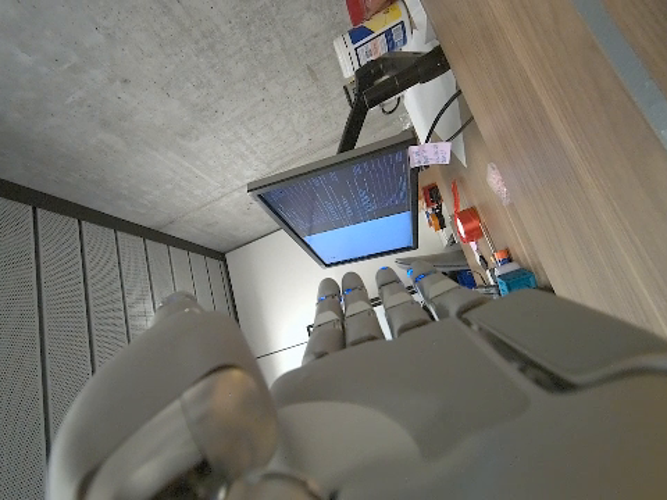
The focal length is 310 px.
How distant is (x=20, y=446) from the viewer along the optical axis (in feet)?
3.105

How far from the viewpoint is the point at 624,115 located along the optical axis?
0.261 metres

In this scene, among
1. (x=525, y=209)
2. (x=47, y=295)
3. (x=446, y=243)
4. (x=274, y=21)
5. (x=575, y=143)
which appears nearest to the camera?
(x=575, y=143)

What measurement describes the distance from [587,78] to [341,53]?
81.1 cm

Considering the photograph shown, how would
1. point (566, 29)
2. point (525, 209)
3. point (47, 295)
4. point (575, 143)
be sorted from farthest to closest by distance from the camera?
1. point (47, 295)
2. point (525, 209)
3. point (575, 143)
4. point (566, 29)

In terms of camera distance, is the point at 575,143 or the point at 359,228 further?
the point at 359,228

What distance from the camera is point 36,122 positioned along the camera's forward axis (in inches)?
40.94

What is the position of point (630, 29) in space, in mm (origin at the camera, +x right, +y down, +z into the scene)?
(194, -133, 235)

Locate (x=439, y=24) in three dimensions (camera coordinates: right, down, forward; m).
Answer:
(0.171, -0.341, 0.549)

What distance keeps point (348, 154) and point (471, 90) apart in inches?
9.25

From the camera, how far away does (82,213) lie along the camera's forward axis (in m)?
1.483

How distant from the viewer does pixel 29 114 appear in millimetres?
1008

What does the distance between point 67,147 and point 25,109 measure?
20.4 centimetres

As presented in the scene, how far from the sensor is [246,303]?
2.526 meters

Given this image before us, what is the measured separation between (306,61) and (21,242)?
137.5cm

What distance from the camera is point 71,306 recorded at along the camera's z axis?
1280 millimetres

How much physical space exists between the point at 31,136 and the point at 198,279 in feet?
4.160

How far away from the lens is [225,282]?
8.279 ft

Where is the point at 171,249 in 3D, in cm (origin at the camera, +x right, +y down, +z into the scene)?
(-113.0, -0.3, 202.9)

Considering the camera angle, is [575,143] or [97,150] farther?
[97,150]

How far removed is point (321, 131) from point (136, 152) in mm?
888

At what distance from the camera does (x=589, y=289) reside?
1.244 ft

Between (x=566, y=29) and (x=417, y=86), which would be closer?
(x=566, y=29)
